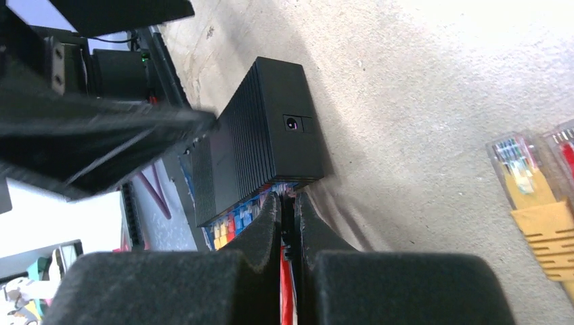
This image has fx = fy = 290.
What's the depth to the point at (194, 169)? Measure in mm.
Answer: It's 246 mm away.
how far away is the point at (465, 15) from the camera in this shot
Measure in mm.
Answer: The depth is 97 mm.
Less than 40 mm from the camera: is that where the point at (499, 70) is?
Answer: nope
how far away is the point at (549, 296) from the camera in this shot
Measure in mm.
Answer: The point at (549, 296) sits about 91 mm away.
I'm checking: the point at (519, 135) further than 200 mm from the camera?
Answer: nope
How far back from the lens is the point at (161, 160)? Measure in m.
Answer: I'd estimate 0.428 m.
